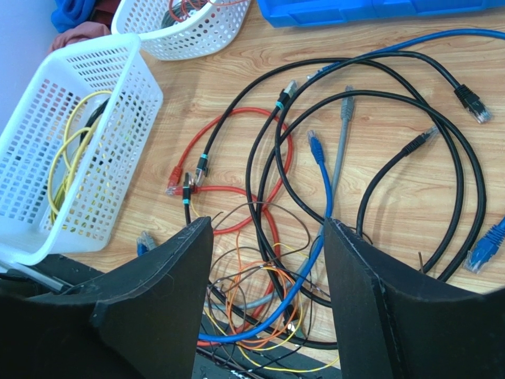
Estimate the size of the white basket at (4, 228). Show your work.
Physical span ≈ 34.5 cm
Edge pixels: (16, 261), (130, 34)
Span in the image = √((130 - 16)² + (261 - 34)²) = 254 px
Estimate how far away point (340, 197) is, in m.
0.37
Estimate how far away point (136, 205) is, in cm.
50.7
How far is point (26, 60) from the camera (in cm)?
73.8
